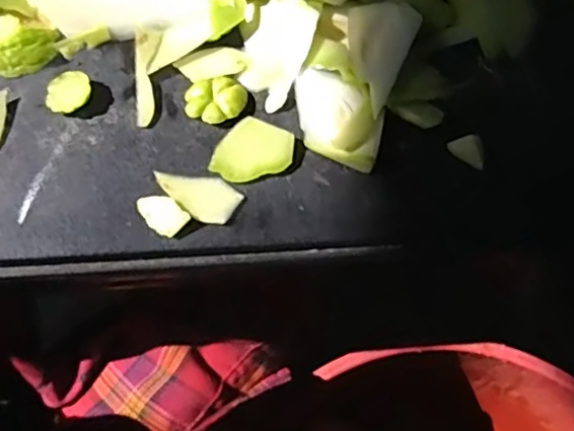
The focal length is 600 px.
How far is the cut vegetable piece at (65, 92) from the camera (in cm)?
37.5
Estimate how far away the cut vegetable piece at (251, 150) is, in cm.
36.6
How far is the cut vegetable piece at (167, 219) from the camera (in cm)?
34.6
